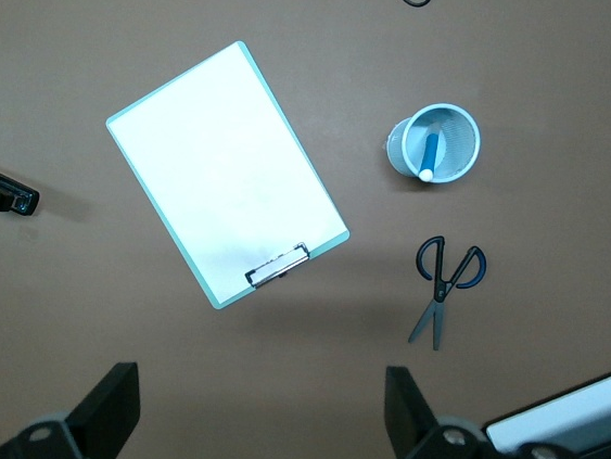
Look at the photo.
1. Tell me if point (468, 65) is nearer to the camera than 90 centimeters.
yes
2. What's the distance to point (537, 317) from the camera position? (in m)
0.605 meters
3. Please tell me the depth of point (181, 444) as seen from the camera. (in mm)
629 millimeters
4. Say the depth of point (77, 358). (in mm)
614 millimeters
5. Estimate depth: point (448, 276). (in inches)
23.5 inches
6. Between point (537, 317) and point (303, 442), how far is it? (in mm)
386 millimeters
